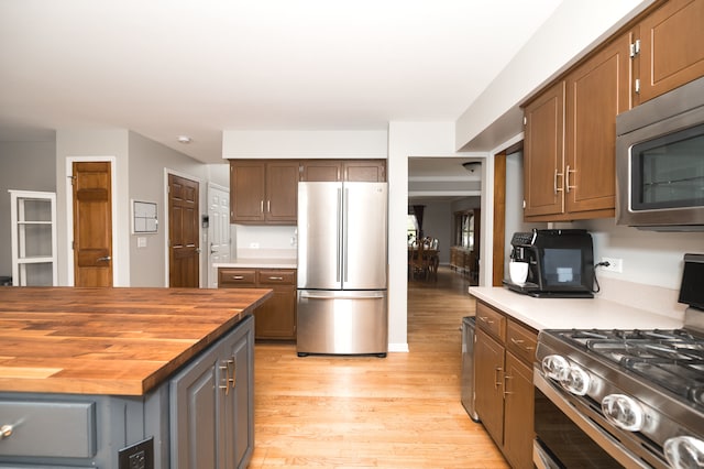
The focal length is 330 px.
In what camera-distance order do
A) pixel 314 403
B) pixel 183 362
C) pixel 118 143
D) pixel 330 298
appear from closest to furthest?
pixel 183 362 < pixel 314 403 < pixel 330 298 < pixel 118 143

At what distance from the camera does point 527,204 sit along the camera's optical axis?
217 centimetres

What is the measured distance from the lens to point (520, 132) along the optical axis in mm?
2840

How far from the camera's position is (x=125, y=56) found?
2.28 metres

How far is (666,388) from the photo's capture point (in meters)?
0.83

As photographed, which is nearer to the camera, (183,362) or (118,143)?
(183,362)

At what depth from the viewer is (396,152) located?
3.54 meters

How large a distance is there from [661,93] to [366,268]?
2.48m

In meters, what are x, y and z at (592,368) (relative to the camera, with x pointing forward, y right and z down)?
(1.04, 0.75, 0.42)

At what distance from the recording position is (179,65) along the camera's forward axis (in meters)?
2.40

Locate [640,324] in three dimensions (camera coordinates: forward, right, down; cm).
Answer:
(143, 123, 38)

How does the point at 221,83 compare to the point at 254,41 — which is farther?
the point at 221,83

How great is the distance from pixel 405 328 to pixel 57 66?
3682 mm

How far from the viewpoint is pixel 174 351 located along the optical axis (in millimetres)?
988

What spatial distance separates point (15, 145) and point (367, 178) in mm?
4689

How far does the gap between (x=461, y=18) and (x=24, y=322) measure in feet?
8.11

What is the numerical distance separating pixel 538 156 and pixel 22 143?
6042 millimetres

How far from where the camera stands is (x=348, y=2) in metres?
1.74

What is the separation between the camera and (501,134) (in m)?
2.90

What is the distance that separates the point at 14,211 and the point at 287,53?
12.4 feet

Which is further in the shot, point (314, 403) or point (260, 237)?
point (260, 237)

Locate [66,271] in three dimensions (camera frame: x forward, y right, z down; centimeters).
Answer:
(404, -345, 45)

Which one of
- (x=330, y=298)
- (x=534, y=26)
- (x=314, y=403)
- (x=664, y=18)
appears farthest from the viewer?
(x=330, y=298)
